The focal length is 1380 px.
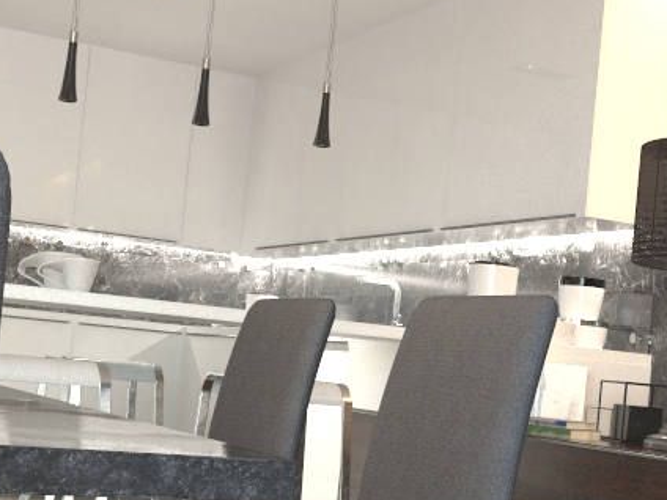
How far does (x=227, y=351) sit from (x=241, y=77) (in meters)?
1.91

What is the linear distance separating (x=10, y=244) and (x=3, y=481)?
7100mm

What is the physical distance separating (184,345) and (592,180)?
3.49 metres

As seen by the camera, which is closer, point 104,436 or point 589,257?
point 104,436

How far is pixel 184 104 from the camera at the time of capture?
8.19 meters

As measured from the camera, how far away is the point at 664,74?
5.07m

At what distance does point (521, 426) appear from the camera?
1668mm

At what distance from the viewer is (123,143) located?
26.4ft

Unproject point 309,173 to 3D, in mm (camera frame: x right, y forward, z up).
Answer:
(-119, 7406, 398)

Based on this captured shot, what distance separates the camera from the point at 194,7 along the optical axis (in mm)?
6853

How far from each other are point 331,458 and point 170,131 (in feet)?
9.63

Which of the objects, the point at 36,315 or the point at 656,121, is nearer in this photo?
the point at 656,121

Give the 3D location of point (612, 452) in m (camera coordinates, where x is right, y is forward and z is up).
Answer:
(0.81, 3.94, -0.59)

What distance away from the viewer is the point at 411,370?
193 cm

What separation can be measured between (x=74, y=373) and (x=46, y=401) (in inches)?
68.0

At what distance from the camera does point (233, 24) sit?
280 inches

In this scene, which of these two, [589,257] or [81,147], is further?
[81,147]

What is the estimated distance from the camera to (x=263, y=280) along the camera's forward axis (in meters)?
8.68

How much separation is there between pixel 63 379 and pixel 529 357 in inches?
89.4

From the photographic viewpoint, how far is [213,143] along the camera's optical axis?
825cm

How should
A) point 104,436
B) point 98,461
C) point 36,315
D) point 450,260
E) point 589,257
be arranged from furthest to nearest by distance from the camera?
point 36,315
point 450,260
point 589,257
point 104,436
point 98,461

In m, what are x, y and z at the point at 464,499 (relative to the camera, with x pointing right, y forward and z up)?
(0.16, 1.70, -0.31)

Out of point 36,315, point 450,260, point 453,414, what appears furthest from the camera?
point 36,315
